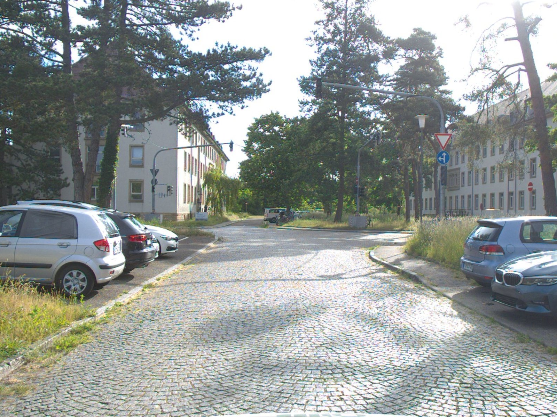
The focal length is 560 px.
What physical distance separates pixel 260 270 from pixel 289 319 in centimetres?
668

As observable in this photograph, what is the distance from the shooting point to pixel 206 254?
21188 mm

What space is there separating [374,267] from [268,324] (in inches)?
359

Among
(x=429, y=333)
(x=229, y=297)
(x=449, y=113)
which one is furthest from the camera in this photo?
(x=449, y=113)

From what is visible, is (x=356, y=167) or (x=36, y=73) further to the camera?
(x=356, y=167)

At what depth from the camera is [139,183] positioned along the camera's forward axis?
58618 millimetres

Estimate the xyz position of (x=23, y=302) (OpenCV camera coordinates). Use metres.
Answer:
(-3.37, 1.18, 7.51)

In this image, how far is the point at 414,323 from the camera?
793 cm

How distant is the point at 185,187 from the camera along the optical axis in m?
64.2

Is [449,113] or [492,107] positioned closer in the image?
[492,107]

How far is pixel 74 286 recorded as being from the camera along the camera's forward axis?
9.57 metres

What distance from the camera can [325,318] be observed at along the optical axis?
825cm

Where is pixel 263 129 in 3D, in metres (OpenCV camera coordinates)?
(-1.85, -8.99, 67.16)

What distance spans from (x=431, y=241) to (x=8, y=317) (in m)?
14.5

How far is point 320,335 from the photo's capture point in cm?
701

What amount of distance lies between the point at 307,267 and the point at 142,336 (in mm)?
8936

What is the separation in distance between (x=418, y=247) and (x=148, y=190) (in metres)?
43.4

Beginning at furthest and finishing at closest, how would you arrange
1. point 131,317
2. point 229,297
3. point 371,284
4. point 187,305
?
point 371,284 > point 229,297 > point 187,305 > point 131,317

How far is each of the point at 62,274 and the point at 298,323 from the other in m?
4.43

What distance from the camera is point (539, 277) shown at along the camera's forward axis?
7985 mm

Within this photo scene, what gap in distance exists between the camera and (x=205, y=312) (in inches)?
343

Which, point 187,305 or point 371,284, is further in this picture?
point 371,284

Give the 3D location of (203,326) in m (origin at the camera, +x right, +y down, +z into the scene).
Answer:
(-1.02, 1.52, 7.62)
